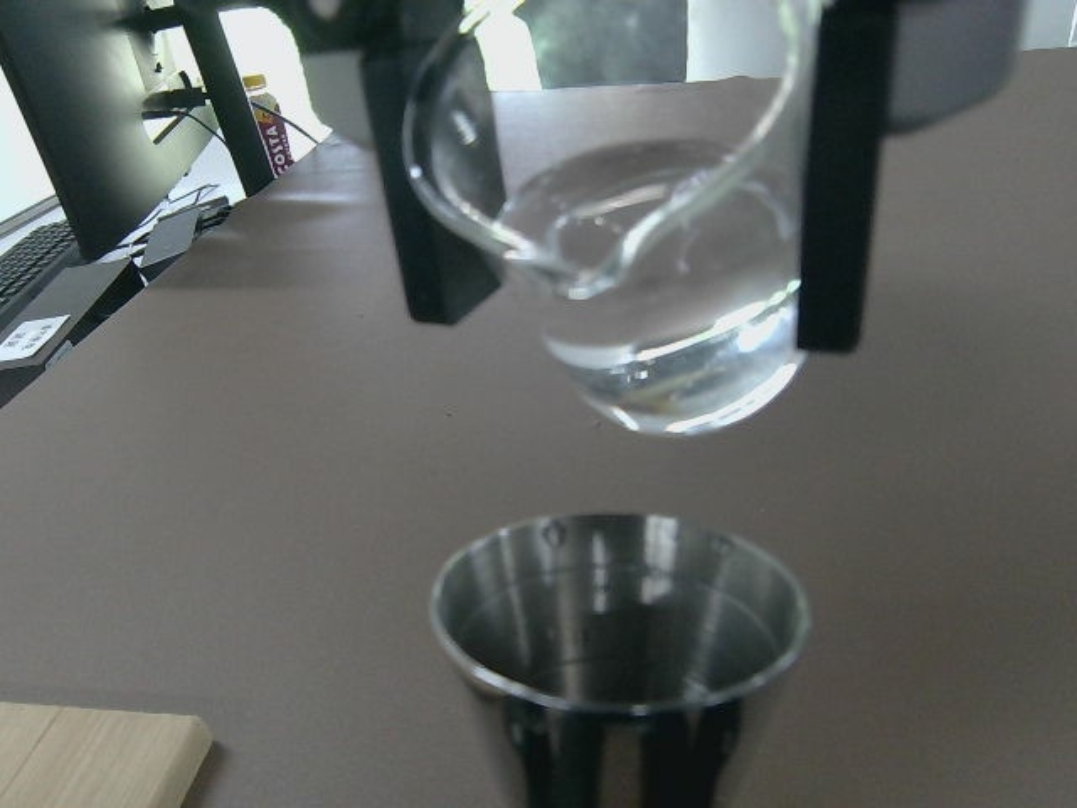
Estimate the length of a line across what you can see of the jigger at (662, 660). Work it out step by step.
Physical size ≈ 4.0 cm
Opposite edges: (453, 660), (793, 660)
Apparent size = 793 - 453 = 340 px
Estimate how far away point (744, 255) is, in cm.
9.7
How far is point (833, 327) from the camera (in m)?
0.088
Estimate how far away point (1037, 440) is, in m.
0.404
